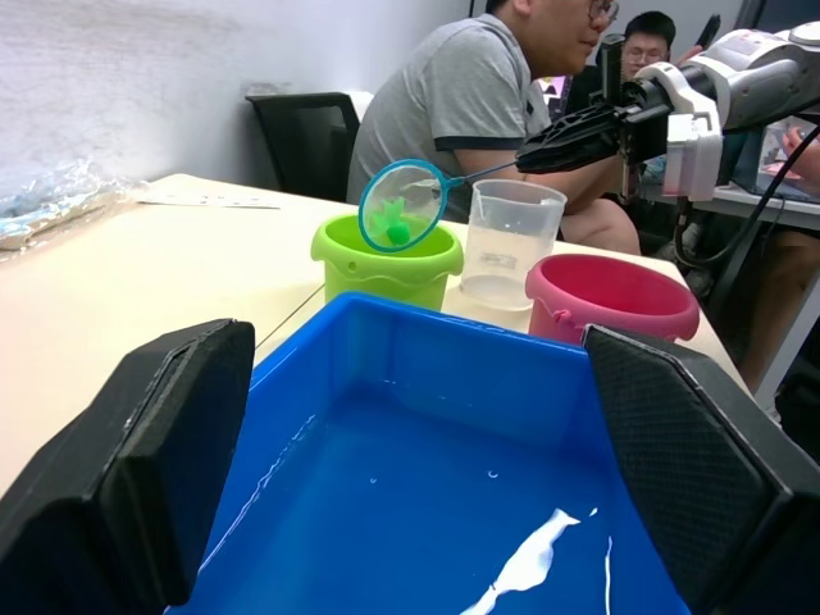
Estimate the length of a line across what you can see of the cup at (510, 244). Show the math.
Actual span ≈ 8.4 cm
Endpoints: (468, 238), (549, 251)
Span in pixels = √((549 − 468)² + (251 − 238)²) = 82 px
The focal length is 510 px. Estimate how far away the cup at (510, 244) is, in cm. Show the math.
Depth = focal length × actual span / span in pixels = 510 × 8.4 / 82 = 52.2 cm
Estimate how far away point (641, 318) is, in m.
0.30
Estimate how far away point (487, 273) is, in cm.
52.8
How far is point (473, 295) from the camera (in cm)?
53.6
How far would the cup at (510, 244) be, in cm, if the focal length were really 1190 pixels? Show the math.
Depth = focal length × actual span / span in pixels = 1190 × 8.4 / 82 = 121.9 cm
